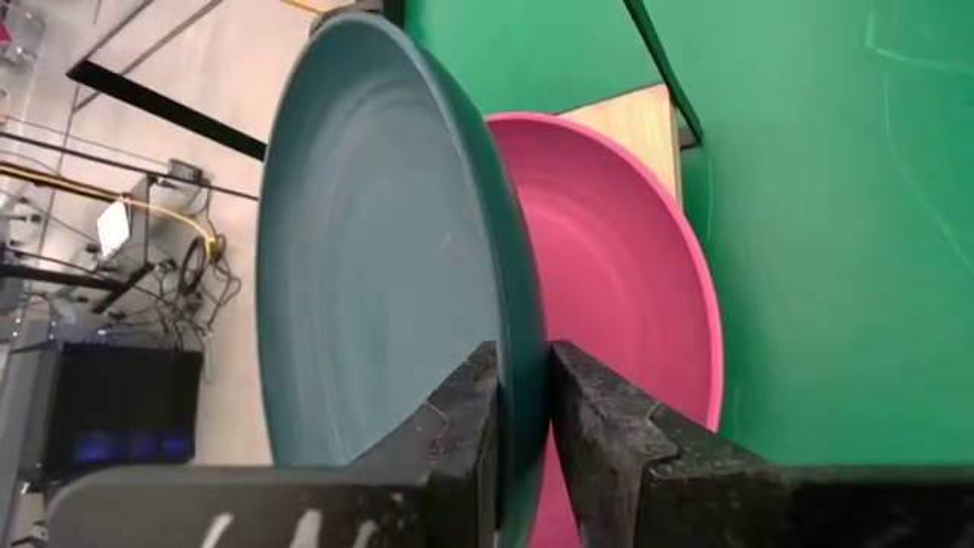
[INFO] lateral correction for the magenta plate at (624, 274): 4 centimeters right
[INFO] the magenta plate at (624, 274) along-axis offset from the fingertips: 6 centimeters
